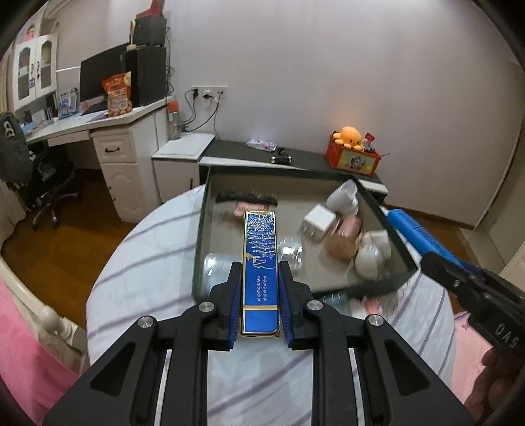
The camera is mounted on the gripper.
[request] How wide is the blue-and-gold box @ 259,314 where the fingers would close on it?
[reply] Approximately 1.9 cm.
